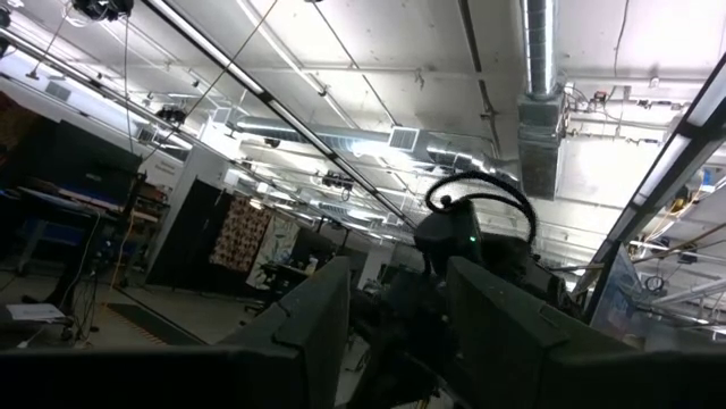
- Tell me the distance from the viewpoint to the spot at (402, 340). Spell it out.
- thirty-six centimetres
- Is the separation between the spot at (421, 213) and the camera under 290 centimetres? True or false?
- false
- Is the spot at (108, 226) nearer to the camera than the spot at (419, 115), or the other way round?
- the spot at (108, 226)
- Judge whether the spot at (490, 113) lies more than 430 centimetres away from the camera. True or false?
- false
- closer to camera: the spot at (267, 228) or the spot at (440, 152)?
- the spot at (440, 152)
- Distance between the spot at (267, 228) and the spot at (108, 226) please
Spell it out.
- two hundred ninety-one centimetres
